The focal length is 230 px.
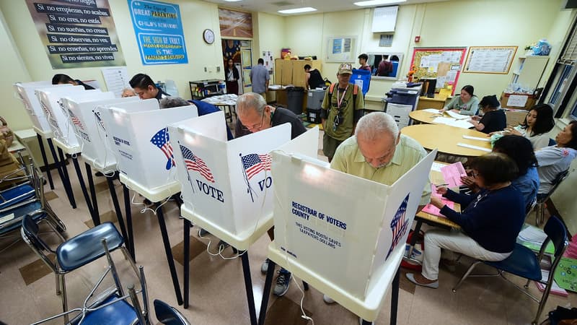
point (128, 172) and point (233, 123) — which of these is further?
point (233, 123)

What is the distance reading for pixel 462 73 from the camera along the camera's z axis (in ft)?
17.7

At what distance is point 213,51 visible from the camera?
5762mm

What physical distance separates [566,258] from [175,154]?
292 cm

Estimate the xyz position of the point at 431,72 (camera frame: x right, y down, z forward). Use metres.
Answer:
(3.60, -2.26, 5.75)

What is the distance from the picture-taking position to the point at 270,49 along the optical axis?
7.34m

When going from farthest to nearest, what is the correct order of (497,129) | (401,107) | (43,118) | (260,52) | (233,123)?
(260,52)
(233,123)
(401,107)
(497,129)
(43,118)

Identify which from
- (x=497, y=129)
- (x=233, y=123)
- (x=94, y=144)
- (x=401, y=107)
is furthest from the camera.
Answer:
(x=233, y=123)

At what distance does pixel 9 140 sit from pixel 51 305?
2.36m

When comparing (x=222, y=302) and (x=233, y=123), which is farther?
(x=233, y=123)

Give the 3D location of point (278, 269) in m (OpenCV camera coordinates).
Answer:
(-0.08, 0.91, 1.93)

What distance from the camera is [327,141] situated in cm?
295

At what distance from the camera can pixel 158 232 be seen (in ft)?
7.70

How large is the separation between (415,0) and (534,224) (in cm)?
510

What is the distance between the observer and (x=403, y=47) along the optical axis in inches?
231

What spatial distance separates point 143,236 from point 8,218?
970 millimetres

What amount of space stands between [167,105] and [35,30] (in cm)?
359

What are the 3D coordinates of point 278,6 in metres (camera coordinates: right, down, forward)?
(-0.26, -4.07, 5.98)

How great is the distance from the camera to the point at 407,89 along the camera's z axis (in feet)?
15.2

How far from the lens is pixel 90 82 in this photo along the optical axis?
3939 mm

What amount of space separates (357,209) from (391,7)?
22.3ft

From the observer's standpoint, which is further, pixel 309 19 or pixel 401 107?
pixel 309 19

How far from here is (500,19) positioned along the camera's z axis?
4781mm
